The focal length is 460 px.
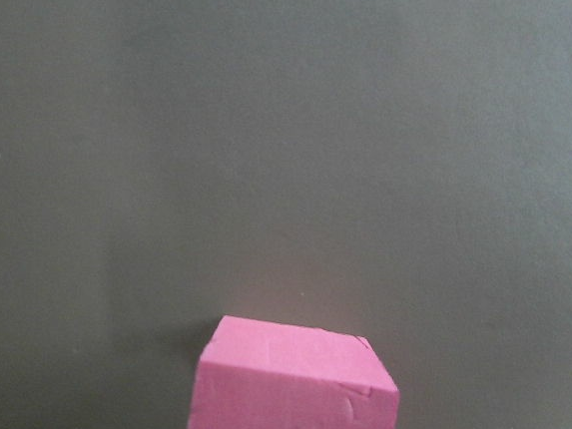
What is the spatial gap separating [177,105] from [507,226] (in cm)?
15.5

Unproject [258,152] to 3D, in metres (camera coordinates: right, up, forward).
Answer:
(-0.012, 0.027, 0.201)

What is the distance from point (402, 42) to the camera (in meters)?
0.202

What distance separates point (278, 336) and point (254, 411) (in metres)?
0.044

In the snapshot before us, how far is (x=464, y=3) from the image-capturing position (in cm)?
20.2

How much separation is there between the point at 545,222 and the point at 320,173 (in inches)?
4.05

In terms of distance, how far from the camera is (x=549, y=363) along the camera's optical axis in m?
0.203

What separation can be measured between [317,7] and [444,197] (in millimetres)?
101

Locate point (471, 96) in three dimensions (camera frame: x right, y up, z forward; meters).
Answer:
(0.083, 0.053, 0.202)

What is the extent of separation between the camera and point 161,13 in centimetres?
20.0

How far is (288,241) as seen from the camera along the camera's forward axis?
0.659 ft

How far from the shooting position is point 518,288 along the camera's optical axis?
203mm

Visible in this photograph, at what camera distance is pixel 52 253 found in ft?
0.652

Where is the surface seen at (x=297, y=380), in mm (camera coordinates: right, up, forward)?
(4, -49, 138)

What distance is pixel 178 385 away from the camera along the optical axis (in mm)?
200

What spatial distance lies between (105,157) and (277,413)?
0.128m

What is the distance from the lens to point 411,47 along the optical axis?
20.2 centimetres

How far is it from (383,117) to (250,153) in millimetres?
61
